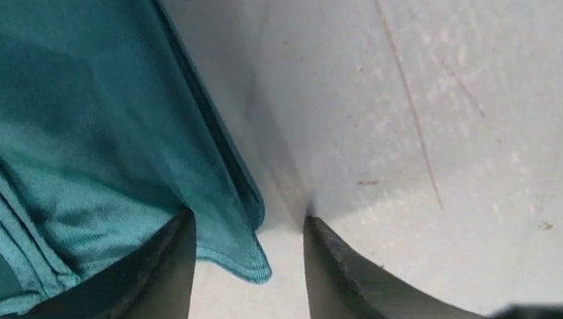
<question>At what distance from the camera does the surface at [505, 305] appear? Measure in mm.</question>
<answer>I'd estimate 174mm.</answer>
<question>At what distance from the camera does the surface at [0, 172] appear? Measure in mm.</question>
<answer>I'd estimate 133mm.</answer>
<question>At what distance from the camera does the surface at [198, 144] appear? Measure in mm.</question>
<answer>I'd estimate 126mm.</answer>
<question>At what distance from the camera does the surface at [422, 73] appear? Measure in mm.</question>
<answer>I'd estimate 120mm.</answer>
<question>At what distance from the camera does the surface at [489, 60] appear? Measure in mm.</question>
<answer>I'd estimate 117mm.</answer>
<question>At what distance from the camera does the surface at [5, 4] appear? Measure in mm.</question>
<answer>I'd estimate 105mm.</answer>
